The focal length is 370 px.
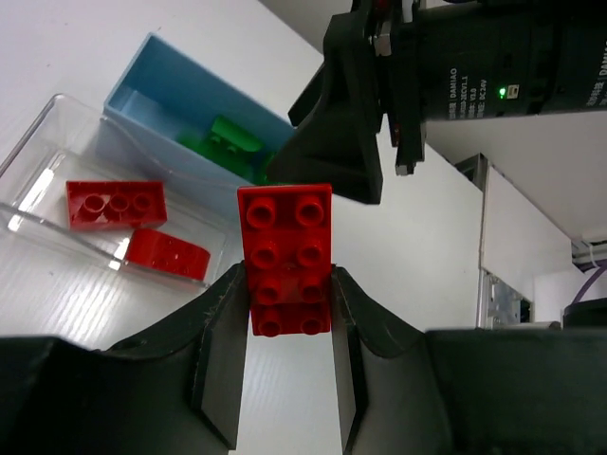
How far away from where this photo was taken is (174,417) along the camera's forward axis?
0.063 metres

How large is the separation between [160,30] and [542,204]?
0.663m

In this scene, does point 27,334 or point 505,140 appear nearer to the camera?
point 27,334

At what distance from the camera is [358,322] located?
8.7cm

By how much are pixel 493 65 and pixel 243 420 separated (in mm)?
295

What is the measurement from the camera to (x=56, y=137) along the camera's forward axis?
0.276m

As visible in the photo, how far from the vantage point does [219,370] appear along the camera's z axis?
9.2 cm

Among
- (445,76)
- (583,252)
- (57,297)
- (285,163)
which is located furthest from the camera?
(583,252)

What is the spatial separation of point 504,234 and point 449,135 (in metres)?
0.183

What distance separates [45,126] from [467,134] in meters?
0.551

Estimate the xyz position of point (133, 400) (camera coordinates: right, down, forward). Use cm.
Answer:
(-2.5, 2.5, 5.2)

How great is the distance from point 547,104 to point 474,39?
46mm

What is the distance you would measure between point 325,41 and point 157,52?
0.594 feet

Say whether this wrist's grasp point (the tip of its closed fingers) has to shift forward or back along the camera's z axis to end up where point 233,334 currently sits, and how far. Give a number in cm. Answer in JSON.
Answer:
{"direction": "back", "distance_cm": 3.9}

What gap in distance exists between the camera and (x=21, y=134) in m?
0.264

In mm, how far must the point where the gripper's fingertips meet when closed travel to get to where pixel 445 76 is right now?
117

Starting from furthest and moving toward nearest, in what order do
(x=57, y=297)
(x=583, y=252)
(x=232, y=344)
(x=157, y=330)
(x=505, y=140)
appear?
(x=583, y=252), (x=505, y=140), (x=57, y=297), (x=232, y=344), (x=157, y=330)

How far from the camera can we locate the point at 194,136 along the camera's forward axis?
33.6 centimetres

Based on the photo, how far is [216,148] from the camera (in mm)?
325

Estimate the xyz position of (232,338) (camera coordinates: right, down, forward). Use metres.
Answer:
(-0.022, 0.032, 0.108)

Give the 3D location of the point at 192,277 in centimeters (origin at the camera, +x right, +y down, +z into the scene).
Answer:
(-8.8, 3.8, 28.2)

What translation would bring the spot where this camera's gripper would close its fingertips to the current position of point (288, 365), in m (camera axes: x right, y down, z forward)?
(-0.010, 0.105, 0.182)

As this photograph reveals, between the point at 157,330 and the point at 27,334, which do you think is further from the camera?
the point at 27,334

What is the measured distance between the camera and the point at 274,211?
0.129 metres

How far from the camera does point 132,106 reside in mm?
311

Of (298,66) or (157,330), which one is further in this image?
(298,66)

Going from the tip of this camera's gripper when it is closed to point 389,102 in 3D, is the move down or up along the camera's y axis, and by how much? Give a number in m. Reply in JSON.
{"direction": "up", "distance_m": 0.080}
